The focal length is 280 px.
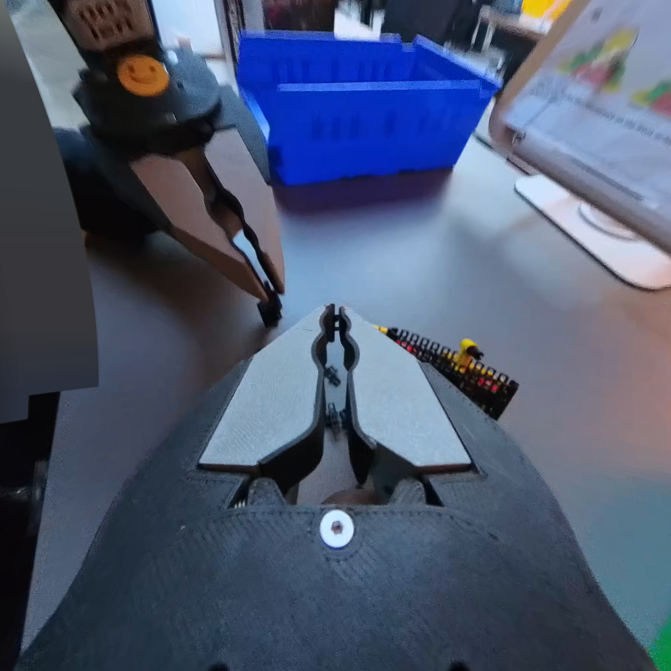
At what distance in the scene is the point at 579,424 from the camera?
21.0 cm

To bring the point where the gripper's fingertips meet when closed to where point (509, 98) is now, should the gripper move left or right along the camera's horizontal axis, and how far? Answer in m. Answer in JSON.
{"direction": "right", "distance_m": 0.209}

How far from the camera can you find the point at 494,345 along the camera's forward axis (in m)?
0.245

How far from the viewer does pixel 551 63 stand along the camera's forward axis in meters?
0.308

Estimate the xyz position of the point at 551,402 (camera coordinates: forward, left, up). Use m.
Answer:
(0.219, -0.168, -0.052)

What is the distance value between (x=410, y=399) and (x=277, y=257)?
0.121 metres

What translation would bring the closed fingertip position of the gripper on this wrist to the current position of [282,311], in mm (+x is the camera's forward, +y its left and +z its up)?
(96, 46, 7)

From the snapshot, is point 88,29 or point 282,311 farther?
point 282,311

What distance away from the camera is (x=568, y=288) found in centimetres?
29.5

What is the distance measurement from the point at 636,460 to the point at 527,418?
75 millimetres

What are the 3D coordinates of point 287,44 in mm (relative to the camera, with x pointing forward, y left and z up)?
(396, 68, 410)

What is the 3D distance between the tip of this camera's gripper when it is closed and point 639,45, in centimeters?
39.3

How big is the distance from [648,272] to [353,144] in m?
0.367

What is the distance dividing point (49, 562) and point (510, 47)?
266.2cm

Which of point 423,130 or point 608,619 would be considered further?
point 423,130

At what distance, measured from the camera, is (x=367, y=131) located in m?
0.335

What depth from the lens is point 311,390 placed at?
3.32 inches

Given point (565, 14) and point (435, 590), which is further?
point (565, 14)

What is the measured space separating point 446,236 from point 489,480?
1.057 ft

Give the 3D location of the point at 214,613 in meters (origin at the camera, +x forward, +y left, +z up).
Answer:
(0.041, 0.018, -0.040)

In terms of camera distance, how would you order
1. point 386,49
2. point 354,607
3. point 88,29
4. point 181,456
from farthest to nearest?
point 386,49 → point 88,29 → point 181,456 → point 354,607

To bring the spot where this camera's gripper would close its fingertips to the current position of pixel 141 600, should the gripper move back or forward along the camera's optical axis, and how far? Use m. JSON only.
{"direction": "back", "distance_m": 0.111}

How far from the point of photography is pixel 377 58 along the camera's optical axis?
17.44 inches

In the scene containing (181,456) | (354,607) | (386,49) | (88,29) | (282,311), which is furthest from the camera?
(386,49)

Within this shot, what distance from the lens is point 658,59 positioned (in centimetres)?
25.1

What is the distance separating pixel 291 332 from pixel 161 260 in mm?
232

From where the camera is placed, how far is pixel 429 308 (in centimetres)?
26.4
